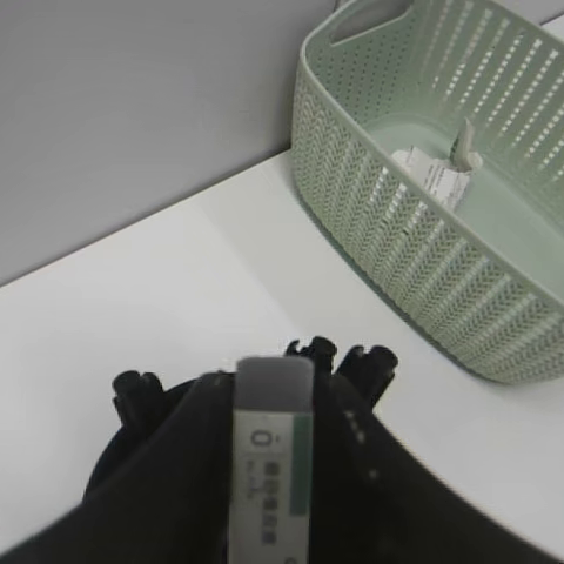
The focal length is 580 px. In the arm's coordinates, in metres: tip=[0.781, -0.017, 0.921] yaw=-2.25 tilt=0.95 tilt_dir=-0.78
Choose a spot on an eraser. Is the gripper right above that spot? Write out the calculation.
Eraser: pixel (274, 465)
Going straight down, the gripper lands at: (270, 413)
Gap right in the picture ≈ -0.001 m
Gap up in the picture ≈ -0.013 m
Picture right, in the arm's axes = (cos(yaw), sin(yaw)) = (cos(-2.25), sin(-2.25)) = (-0.628, -0.778)
Picture up, in the arm's axes = (-sin(yaw), cos(yaw)) = (0.778, -0.628)
Move = gap right · picture right + gap up · picture up = -0.001 · (-0.628, -0.778) + (-0.013) · (0.778, -0.628) = (-0.009, 0.009) m
New position = tip + move = (0.781, -0.017) + (-0.009, 0.009) = (0.772, -0.008) m
Distance to move = √((-0.009)² + 0.009²) = 0.013 m
Lined up (within 0.02 m)? 0.013 < 0.02, so yes
